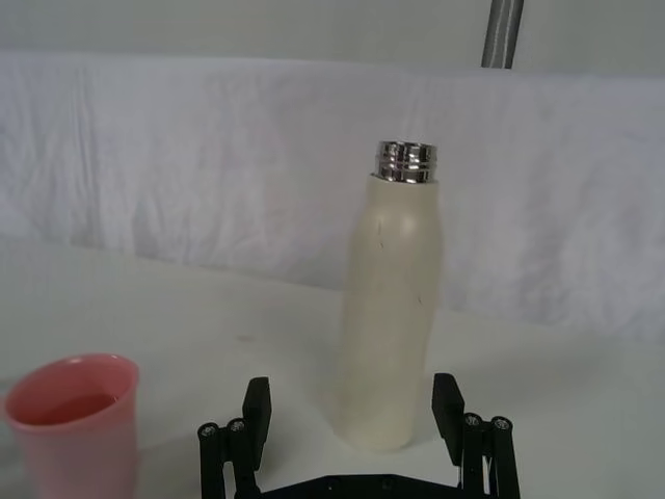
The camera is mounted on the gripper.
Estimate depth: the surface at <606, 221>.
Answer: 537 millimeters
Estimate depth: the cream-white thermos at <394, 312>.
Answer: 272 millimeters
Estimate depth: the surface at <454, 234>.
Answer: 585 millimeters
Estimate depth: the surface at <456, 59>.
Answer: 708 millimeters
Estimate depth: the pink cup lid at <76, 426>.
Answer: 209 millimeters
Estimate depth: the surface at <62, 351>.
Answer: 411 millimeters
